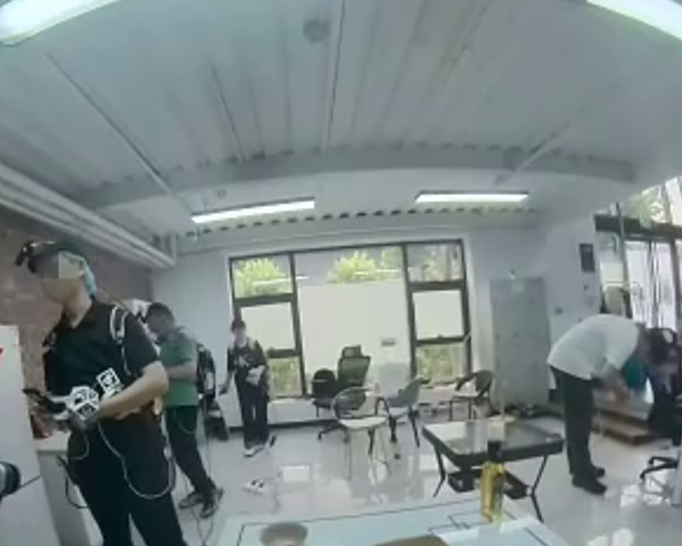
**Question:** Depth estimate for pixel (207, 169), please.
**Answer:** about 3.13m

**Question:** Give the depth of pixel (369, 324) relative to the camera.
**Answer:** about 4.85m

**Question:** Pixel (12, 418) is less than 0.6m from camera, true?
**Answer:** no

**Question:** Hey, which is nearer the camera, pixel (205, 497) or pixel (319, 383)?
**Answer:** pixel (205, 497)

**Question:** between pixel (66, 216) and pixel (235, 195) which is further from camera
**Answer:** pixel (235, 195)

